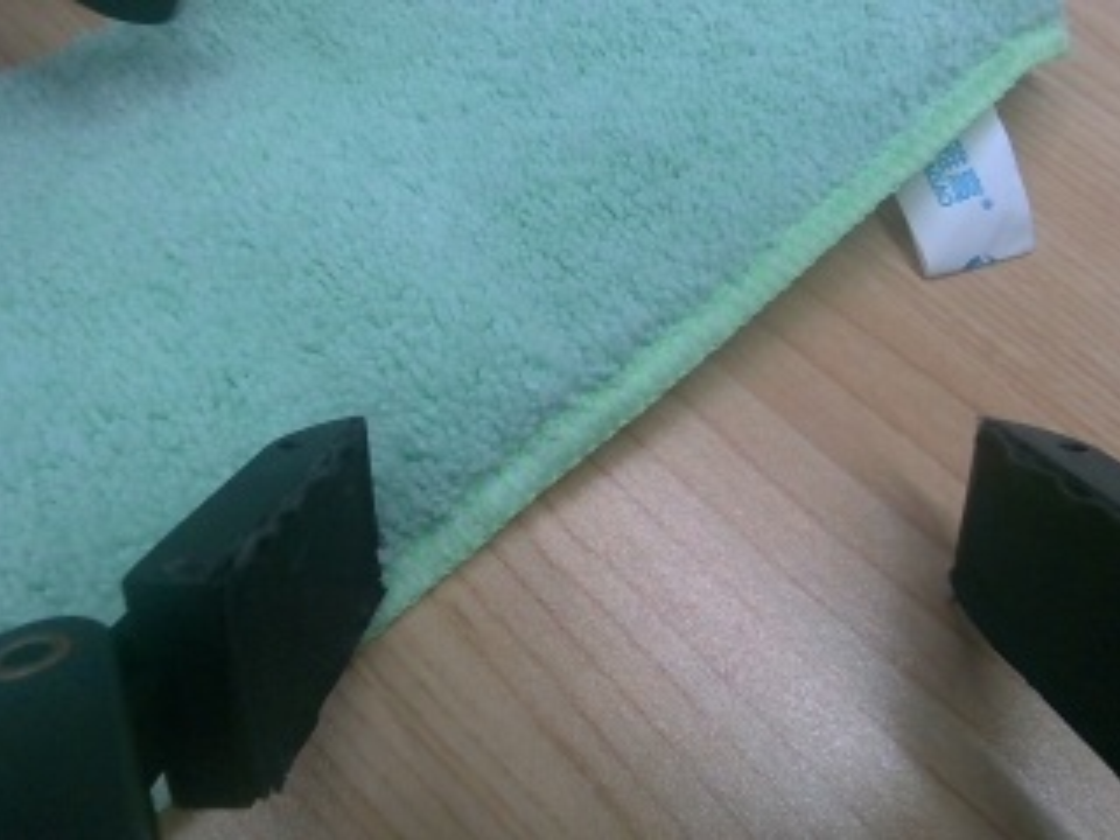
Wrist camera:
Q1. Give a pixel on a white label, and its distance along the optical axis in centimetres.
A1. (964, 211), 12.5 cm

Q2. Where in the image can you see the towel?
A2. (295, 225)

